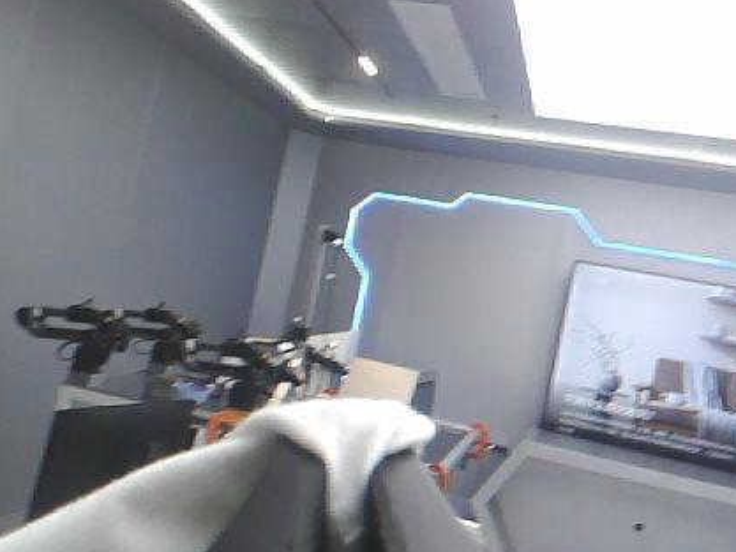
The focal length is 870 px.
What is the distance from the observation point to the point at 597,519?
5.034m

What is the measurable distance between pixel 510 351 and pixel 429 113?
4.797 ft

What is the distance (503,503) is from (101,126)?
3.163 metres

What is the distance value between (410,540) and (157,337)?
3.006 m

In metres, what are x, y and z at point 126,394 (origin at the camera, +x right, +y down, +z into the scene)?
(-0.742, 0.363, 2.659)

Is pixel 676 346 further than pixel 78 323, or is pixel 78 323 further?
pixel 676 346

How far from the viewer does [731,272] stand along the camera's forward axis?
4.852 metres

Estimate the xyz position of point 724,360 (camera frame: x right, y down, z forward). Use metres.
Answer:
(1.930, 0.459, 4.852)

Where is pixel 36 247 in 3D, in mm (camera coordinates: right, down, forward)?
(-1298, -111, 3373)

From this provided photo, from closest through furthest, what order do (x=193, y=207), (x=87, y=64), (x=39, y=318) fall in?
1. (x=39, y=318)
2. (x=87, y=64)
3. (x=193, y=207)

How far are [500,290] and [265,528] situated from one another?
5135 mm

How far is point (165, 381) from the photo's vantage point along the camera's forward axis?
2799 millimetres

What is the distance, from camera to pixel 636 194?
195.69 inches

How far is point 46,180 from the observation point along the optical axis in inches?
132.21

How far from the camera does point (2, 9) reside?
2944mm

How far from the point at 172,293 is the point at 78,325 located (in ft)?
5.747

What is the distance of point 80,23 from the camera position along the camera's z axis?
3346mm

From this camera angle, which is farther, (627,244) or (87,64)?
(627,244)

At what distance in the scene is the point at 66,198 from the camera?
348.7 cm

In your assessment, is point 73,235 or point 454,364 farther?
point 454,364

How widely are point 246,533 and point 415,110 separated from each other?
4.840 metres

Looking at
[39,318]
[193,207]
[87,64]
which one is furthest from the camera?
[193,207]

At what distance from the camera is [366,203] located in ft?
17.676
